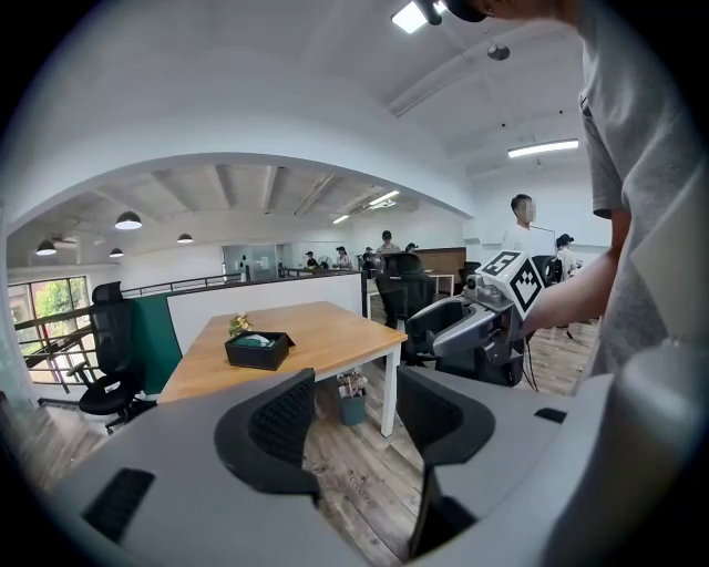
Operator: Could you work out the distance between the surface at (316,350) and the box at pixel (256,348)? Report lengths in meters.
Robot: 0.25 m
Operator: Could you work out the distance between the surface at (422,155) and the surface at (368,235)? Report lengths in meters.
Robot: 3.80 m
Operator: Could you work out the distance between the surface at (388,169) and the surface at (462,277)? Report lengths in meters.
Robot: 2.38 m
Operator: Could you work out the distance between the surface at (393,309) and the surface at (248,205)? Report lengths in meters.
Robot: 6.72 m
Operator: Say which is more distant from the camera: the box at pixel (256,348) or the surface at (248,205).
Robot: The surface at (248,205)
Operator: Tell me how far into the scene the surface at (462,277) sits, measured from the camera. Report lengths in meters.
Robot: 2.94 m
